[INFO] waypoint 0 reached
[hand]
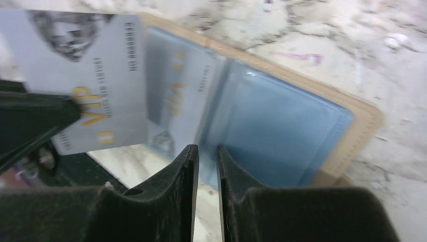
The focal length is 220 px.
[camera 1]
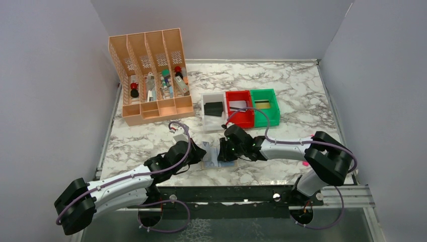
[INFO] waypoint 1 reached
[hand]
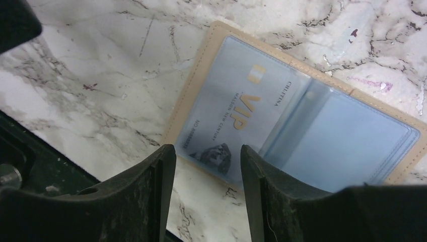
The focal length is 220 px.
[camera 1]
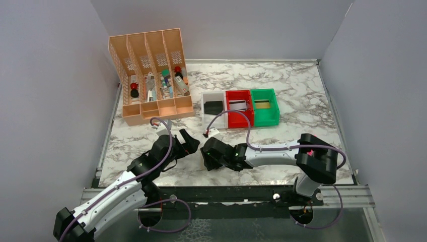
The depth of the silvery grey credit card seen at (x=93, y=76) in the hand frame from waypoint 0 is 10.9 cm.
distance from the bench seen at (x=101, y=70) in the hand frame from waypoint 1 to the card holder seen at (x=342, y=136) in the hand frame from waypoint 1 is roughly 18.7 cm
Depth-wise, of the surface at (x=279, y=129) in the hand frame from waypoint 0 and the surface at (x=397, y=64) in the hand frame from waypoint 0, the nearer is the surface at (x=397, y=64) in the hand frame from waypoint 0.
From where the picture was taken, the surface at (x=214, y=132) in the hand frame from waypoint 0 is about 15.0 cm away.
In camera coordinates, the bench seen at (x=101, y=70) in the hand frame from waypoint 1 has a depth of 17.8 cm.
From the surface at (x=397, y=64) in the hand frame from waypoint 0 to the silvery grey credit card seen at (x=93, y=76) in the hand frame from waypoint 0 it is 14.4 cm.
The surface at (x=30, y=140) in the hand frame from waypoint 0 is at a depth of 11.1 cm.
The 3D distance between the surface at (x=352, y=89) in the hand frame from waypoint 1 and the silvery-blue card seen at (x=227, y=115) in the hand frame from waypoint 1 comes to 8.3 cm.
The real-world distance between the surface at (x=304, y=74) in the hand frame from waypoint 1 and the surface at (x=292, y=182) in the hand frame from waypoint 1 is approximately 8.5 cm.
